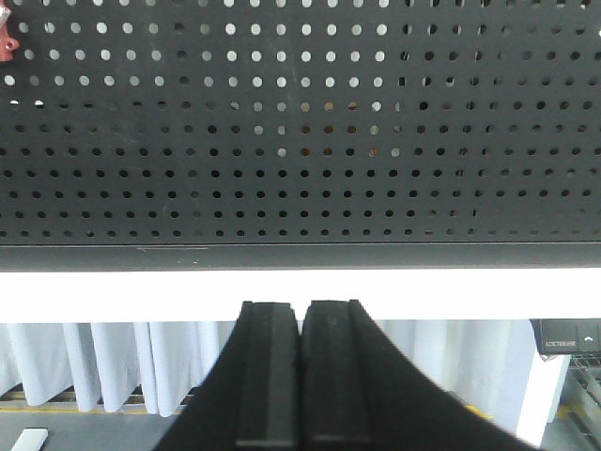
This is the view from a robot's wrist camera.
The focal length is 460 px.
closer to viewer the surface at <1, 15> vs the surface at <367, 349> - the surface at <367, 349>
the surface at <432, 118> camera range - 32.2 cm
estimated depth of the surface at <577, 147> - 33.3 cm
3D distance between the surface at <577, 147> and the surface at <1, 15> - 38.7 cm
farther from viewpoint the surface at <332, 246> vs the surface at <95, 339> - the surface at <95, 339>
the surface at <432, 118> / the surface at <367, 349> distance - 26.2 cm
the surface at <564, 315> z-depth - 34.8 cm
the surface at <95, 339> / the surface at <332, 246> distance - 104.4 cm
